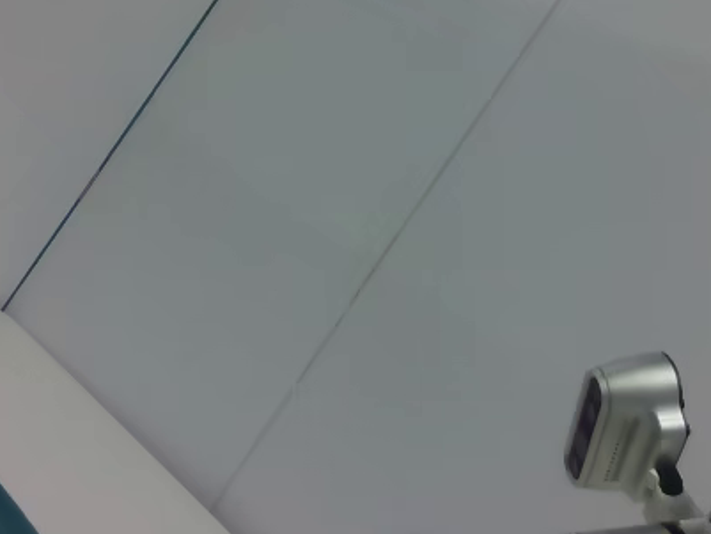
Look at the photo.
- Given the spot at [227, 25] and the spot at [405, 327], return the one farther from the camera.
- The spot at [227, 25].
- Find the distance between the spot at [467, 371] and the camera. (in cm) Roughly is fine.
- ~98 cm.
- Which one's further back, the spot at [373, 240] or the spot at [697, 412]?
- The spot at [373, 240].
